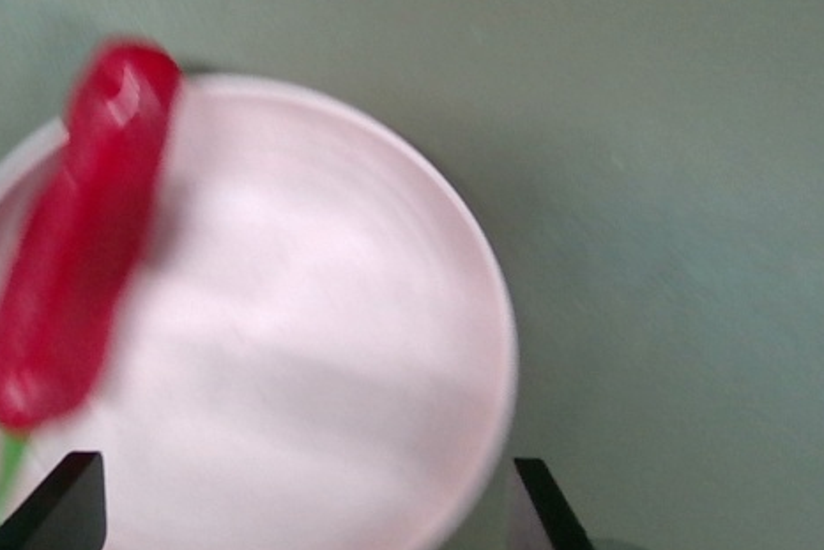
In this shot, the vertical image direction of the plate at pixel [310, 372] with respect to the chili is down.
Left/right direction to push the plate at pixel [310, 372] to the chili: left.
